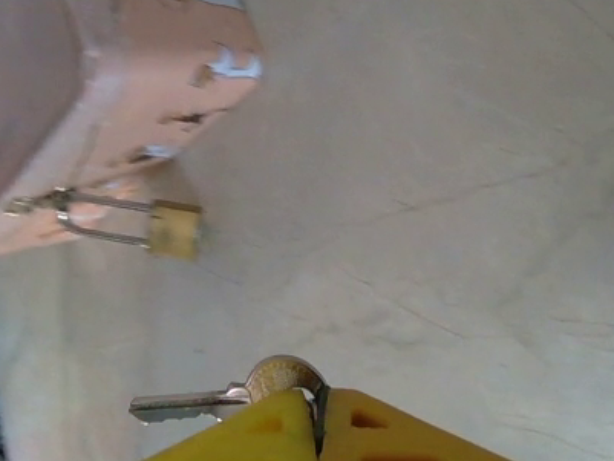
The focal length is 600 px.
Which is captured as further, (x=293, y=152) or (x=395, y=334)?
(x=293, y=152)

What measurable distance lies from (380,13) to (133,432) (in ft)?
1.088

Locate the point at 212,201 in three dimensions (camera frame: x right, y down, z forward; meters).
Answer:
(-0.049, -0.015, 0.311)

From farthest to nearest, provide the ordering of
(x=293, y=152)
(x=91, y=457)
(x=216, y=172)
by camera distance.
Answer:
(x=91, y=457) > (x=216, y=172) > (x=293, y=152)

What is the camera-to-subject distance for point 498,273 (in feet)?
0.682

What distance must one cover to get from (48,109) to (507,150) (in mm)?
172

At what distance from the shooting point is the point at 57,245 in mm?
454

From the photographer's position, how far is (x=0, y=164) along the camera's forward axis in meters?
0.278

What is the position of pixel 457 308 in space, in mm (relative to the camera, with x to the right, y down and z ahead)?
(55, 28, 222)

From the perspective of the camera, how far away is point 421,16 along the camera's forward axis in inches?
8.21

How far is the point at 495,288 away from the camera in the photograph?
0.210m

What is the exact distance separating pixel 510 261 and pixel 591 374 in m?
0.043

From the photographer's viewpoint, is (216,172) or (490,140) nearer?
(490,140)

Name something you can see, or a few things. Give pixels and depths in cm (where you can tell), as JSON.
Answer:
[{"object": "pink tin", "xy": [55, 29], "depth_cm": 21.6}, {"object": "small brass padlock", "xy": [175, 230], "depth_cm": 30.9}, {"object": "key", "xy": [193, 406]}]

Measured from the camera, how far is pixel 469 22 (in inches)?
7.75

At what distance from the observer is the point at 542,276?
0.197 meters

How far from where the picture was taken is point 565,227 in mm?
189
